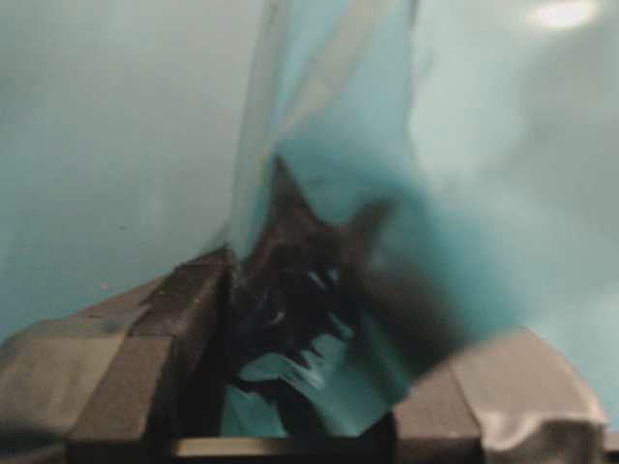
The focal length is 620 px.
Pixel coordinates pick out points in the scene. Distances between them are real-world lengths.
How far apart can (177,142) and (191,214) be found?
22mm

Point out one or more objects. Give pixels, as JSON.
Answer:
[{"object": "bag", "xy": [329, 116]}]

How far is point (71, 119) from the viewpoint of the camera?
0.166 m

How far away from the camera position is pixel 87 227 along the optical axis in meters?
0.153

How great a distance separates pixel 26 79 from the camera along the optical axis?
0.555ft

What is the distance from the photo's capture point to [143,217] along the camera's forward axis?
0.156 metres

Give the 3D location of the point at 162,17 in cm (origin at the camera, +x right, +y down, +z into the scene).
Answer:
(-4.1, -6.4, 18.6)

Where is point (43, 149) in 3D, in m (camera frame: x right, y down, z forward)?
(-0.067, -0.021, 0.160)

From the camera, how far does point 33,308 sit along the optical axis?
0.144 m

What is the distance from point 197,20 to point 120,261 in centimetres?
8.1

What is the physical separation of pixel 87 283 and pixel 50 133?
4.4cm

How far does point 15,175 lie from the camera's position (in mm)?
156

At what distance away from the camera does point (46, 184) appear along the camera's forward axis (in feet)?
0.513

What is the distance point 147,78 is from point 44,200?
4.7 centimetres

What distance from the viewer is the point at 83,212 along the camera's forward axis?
6.10 inches
